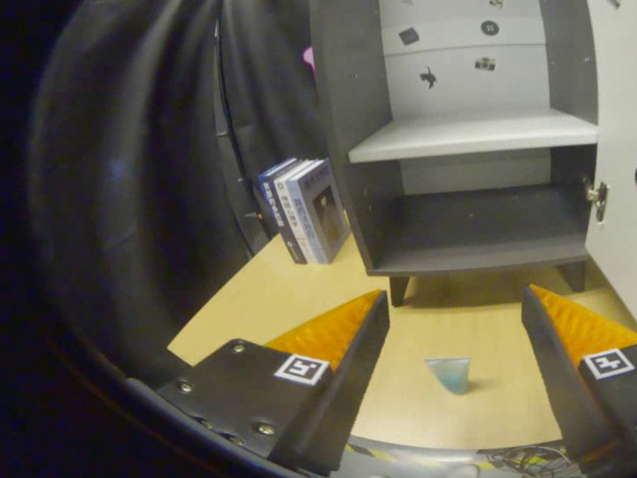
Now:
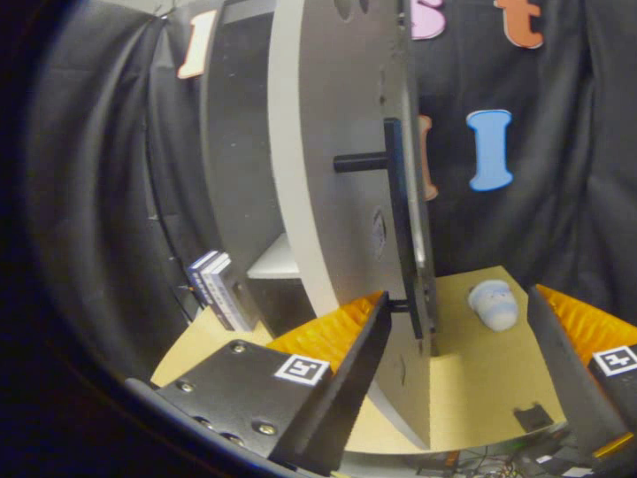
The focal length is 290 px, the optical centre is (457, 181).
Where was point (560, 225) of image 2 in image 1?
out of view
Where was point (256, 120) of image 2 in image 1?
out of view
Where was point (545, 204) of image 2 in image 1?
out of view
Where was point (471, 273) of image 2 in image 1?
hidden
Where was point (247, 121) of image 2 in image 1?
out of view
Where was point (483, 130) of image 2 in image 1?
hidden
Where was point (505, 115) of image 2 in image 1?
out of view
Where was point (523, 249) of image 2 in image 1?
out of view
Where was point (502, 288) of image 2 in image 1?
out of view
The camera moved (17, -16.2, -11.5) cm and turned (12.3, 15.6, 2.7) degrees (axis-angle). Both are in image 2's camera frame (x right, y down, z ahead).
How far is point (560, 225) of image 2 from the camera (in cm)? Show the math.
Match in image 1: out of view, so can't triangulate
Estimated depth: about 94.5 cm
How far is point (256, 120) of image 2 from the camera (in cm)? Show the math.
Match in image 1: out of view, so can't triangulate
Estimated depth: about 56.3 cm
